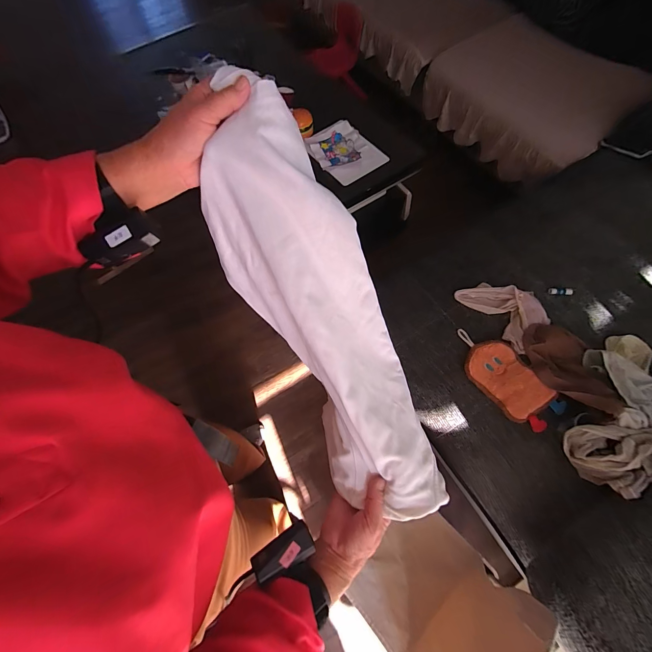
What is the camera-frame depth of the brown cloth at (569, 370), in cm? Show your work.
Opposite edges: (536, 323), (610, 416)
Actual size parallel to the image plane: about 28.8 cm
Size in pixels = sqrt((610 - 536)^2 + (416 - 323)^2) = 119 px
Focal length: about 320 px
Distance from the camera = focal length * actual size / size in pixels = 320 * 28.8 / 119 = 77.4 cm
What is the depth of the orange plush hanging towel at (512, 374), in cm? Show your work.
Opposite edges: (457, 334), (546, 424)
Actual size parallel to the image plane: about 32.3 cm
Size in pixels = sqrt((546 - 457)^2 + (424 - 334)^2) = 127 px
Distance from the camera = focal length * actual size / size in pixels = 320 * 32.3 / 127 = 81.4 cm
